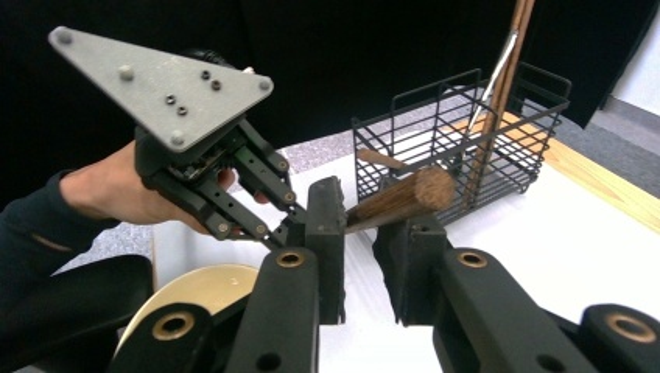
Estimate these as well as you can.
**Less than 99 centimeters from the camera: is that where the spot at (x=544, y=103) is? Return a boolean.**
False

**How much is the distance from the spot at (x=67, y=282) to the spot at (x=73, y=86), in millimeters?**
845 millimeters.

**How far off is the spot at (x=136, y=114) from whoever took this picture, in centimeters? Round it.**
15 centimeters.

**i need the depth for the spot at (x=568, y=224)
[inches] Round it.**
15 inches.

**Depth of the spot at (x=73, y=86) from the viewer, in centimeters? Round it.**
98 centimeters.

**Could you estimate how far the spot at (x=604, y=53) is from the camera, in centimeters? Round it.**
109 centimeters.

